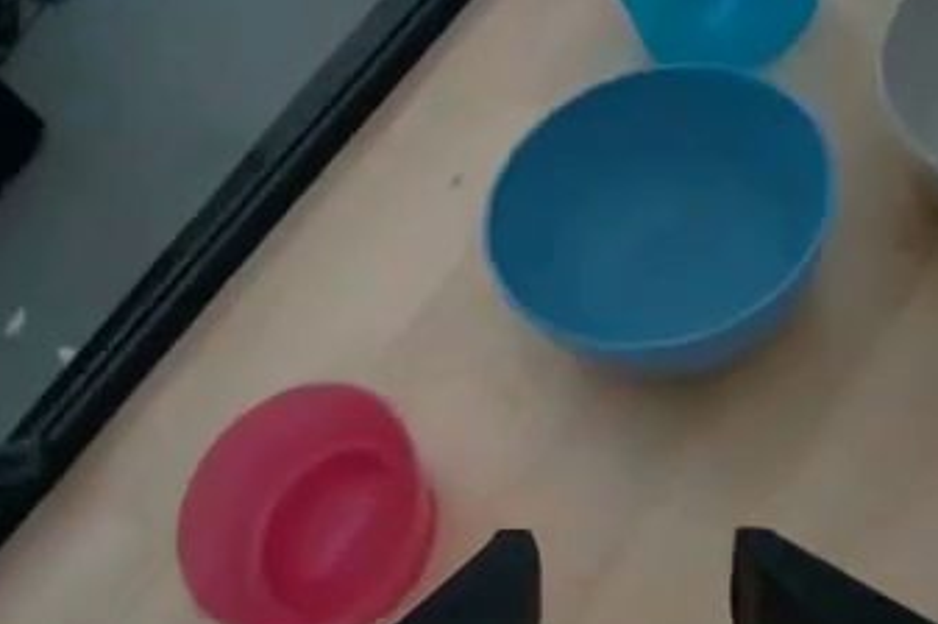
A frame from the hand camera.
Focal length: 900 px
Q1. Work out how much the end effector should move sideways and vertically to point at the blue bowl at (661, 193). Use inches. Use a full sentence.
A1. Aiming the tool tip at the blue bowl at (661, 193) without moving forward requires 1.4 in right and 0.3 in up.

Q2. If the gripper moves 8 in in the direction it points, is it still short of the pink-red bowl at (310, 505), or not? (Y/N)
A2. Y

Q3. hmm, the pink-red bowl at (310, 505)... left of my hand or right? Use a full sentence.
A3. With respect to the fingers, the pink-red bowl at (310, 505) is located on the left.

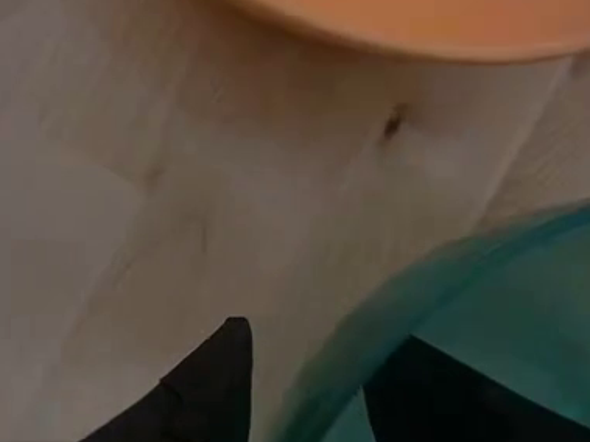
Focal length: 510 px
Q4. Work out how much the end effector should move sideways and vertically to point at the orange bowl at (582, 14). Use inches. Use a full sentence.
A4. Aiming the tool tip at the orange bowl at (582, 14) without moving forward requires 2.2 in right and 2.6 in up.

